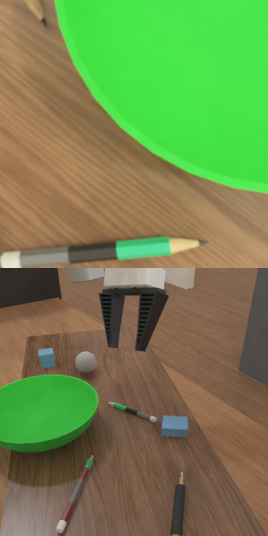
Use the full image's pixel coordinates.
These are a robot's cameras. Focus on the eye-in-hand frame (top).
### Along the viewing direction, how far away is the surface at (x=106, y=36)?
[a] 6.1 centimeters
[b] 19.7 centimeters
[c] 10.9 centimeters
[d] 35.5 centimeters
b

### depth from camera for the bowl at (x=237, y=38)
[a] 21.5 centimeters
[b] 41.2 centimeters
a

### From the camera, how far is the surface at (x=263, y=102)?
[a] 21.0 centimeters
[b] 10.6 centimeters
a

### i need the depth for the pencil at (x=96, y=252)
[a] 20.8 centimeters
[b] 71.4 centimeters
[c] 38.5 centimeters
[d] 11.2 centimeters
a

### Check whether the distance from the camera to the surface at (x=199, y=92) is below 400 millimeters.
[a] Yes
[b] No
a

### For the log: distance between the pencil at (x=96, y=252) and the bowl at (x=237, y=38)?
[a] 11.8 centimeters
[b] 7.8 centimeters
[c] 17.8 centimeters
a

